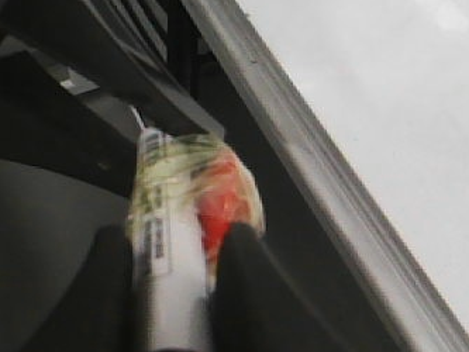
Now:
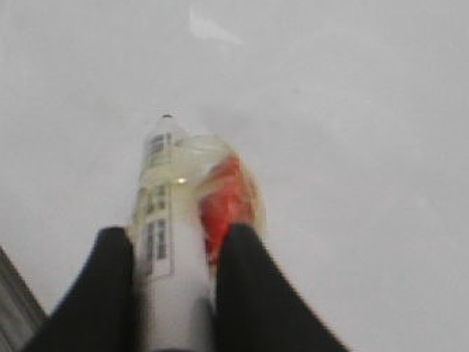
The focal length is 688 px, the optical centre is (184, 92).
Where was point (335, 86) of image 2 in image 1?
out of view
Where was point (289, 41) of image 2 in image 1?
out of view
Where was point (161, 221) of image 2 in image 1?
moved
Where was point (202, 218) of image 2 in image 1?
moved
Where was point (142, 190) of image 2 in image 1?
moved
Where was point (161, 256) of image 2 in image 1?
moved
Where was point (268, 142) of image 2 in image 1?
out of view
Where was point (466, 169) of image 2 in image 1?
out of view
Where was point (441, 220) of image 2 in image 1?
out of view
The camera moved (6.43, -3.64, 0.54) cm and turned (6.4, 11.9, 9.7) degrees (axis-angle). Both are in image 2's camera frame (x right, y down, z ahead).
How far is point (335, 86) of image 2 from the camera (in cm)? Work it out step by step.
Same point in image 1: out of view, so can't triangulate
Estimated depth ≈ 22.6 cm
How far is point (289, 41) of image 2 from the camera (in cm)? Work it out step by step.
Same point in image 1: out of view, so can't triangulate
Estimated depth ≈ 23.9 cm
